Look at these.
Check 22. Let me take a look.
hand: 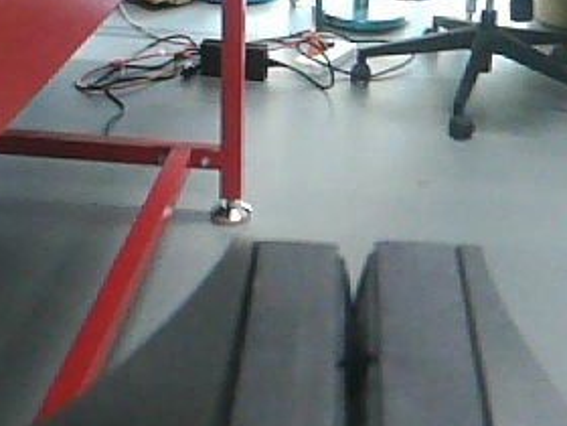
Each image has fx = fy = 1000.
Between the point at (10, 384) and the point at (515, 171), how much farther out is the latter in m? 0.62 m
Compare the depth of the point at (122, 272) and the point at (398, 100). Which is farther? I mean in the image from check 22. the point at (398, 100)
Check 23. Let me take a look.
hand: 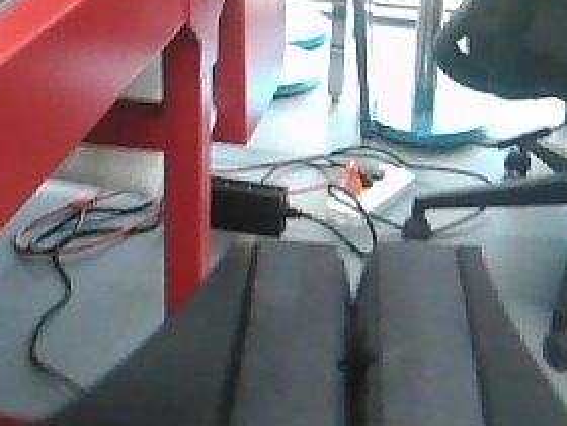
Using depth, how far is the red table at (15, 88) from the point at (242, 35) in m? 0.60 m
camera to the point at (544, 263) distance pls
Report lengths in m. 1.80 m
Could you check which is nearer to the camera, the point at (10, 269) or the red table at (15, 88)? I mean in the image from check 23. the red table at (15, 88)
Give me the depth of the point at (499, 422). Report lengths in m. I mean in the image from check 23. 0.09 m
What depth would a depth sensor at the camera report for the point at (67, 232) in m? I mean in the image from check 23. 1.85 m
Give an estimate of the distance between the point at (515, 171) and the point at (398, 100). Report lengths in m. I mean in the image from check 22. 0.44 m
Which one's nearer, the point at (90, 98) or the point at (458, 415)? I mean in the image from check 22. the point at (458, 415)
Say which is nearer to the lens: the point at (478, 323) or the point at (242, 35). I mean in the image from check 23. the point at (478, 323)
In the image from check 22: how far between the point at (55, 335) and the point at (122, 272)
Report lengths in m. 0.17 m
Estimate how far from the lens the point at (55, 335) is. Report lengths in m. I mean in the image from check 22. 1.63 m
